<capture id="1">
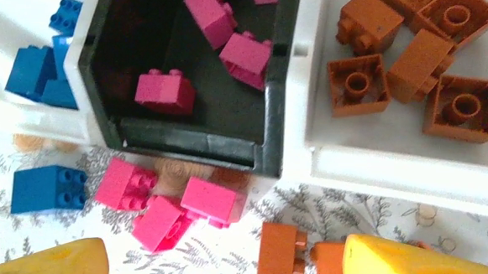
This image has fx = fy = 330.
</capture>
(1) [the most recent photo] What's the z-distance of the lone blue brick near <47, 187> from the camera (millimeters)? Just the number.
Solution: 231
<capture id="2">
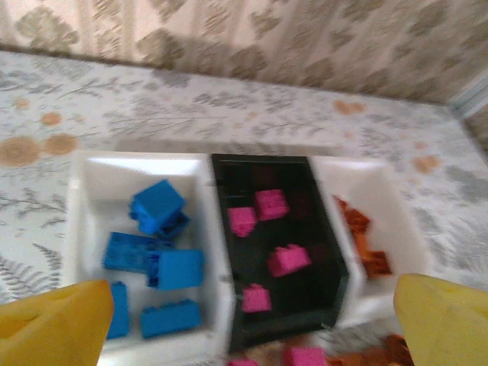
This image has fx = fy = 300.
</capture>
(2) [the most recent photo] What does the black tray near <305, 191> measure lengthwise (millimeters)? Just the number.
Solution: 180
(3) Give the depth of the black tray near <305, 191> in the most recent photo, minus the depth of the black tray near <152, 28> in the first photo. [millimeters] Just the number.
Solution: 90
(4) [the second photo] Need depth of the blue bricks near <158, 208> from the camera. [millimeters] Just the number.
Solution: 275
